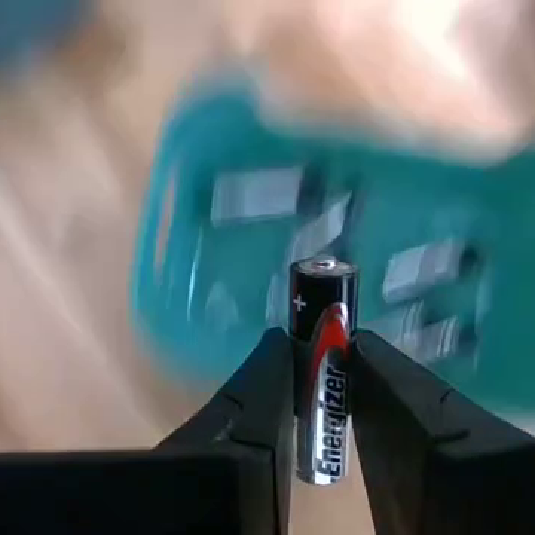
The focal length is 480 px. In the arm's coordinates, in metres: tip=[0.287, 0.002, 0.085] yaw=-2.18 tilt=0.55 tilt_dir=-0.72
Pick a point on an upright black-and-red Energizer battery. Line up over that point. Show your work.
Upright black-and-red Energizer battery: pixel (323, 366)
Where the gripper would land: (326, 349)
Error right in the image ≈ -0.004 m
Error up in the image ≈ -0.003 m
Image right, in the arm's axes = (cos(yaw), sin(yaw)) = (cos(-2.18), sin(-2.18)) = (-0.572, -0.820)
Image up, in the arm's axes = (-sin(yaw), cos(yaw)) = (0.820, -0.572)
Move = error right × image right + error up × image up = -0.004 × (-0.572, -0.820) + (-0.003) × (0.820, -0.572) = (0.000, 0.005) m
New position = tip + move = (0.287, 0.002) + (0.000, 0.005) = (0.287, 0.007) m
Length of the move = √(0.000² + 0.005²) = 0.005 m
Lined up to begin with (within 0.02 m)? 0.005 < 0.02, so yes
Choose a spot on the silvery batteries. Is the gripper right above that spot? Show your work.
Silvery batteries: pixel (418, 271)
Where the gripper would land: (326, 349)
Error right in the image ≈ 0.057 m
Error up in the image ≈ 0.036 m
Image right, in the arm's axes = (cos(yaw), sin(yaw)) = (cos(-2.18), sin(-2.18)) = (-0.572, -0.820)
Image up, in the arm's axes = (-sin(yaw), cos(yaw)) = (0.820, -0.572)
Move = error right × image right + error up × image up = 0.057 × (-0.572, -0.820) + 0.036 × (0.820, -0.572) = (-0.003, -0.067) m
New position = tip + move = (0.287, 0.002) + (-0.003, -0.067) = (0.284, -0.065) m
Length of the move = √((-0.003)² + (-0.067)²) = 0.067 m
Lined up (within 0.02 m)? 0.067 ≥ 0.02, so no
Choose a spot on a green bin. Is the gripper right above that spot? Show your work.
Green bin: pixel (373, 297)
Where the gripper would land: (326, 349)
Error right in the image ≈ 0.036 m
Error up in the image ≈ 0.024 m
Image right, in the arm's axes = (cos(yaw), sin(yaw)) = (cos(-2.18), sin(-2.18)) = (-0.572, -0.820)
Image up, in the arm's axes = (-sin(yaw), cos(yaw)) = (0.820, -0.572)
Move = error right × image right + error up × image up = 0.036 × (-0.572, -0.820) + 0.024 × (0.820, -0.572) = (-0.001, -0.043) m
New position = tip + move = (0.287, 0.002) + (-0.001, -0.043) = (0.286, -0.041) m
Length of the move = √((-0.001)² + (-0.043)²) = 0.043 m
Lined up (within 0.02 m)? 0.043 ≥ 0.02, so no
